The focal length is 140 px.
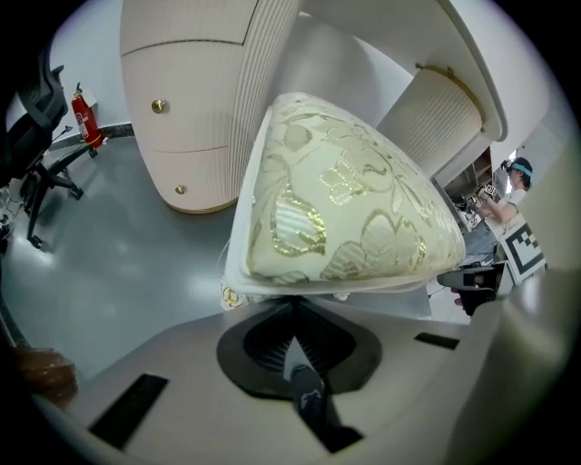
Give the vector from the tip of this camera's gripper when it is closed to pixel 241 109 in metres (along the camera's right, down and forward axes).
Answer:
(-0.113, -0.308, 0.111)

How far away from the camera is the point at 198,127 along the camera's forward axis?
19.9 centimetres

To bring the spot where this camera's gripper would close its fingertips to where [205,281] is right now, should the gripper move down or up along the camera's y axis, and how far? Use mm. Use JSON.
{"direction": "down", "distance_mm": 96}

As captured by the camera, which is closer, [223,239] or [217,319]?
[217,319]

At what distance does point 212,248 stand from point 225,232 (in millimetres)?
67

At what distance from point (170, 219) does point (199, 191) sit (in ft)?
0.61

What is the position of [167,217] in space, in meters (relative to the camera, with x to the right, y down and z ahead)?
(-0.437, -0.048, 0.385)

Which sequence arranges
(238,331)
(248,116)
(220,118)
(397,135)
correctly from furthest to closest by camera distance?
(397,135) > (248,116) > (220,118) > (238,331)

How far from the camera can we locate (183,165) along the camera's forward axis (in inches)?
9.95

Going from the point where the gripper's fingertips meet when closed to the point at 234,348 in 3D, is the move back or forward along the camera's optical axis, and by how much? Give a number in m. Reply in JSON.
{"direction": "back", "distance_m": 0.061}

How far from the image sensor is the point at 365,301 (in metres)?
0.48

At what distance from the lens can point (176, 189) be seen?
11.83 inches

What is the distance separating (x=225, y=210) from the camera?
1.555 feet

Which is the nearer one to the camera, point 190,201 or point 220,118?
point 220,118

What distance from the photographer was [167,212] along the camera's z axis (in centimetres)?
39.2

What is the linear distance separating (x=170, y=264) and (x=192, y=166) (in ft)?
0.97

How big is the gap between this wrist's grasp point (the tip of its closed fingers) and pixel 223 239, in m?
0.40

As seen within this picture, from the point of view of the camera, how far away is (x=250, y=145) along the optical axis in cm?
33.1

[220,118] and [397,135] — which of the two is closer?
[220,118]

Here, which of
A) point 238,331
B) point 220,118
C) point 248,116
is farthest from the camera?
point 248,116

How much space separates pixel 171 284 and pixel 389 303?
855 mm

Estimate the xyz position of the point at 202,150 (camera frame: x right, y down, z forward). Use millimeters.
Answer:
(-195, -179, 245)

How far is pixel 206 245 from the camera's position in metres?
0.40

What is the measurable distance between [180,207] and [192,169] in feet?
0.59

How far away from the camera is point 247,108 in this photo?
230 mm

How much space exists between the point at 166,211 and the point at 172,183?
18.3cm

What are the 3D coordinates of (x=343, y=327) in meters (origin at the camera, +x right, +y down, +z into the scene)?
(0.028, 0.052, 0.063)
